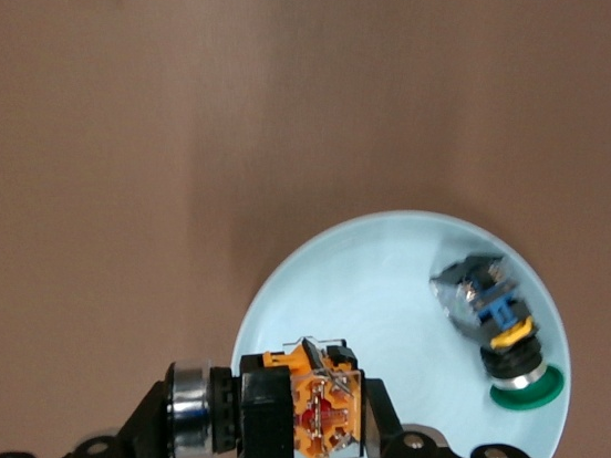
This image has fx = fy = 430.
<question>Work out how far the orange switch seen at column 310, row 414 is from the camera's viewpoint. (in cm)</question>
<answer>13.6</answer>
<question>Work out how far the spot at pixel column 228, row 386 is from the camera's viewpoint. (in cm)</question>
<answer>13.6</answer>
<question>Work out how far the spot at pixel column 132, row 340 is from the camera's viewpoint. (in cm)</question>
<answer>23.3</answer>
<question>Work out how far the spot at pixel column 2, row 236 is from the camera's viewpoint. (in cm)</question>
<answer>22.7</answer>
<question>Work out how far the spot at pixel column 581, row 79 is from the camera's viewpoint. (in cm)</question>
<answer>25.3</answer>
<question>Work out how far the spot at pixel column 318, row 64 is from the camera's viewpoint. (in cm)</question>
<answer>24.0</answer>
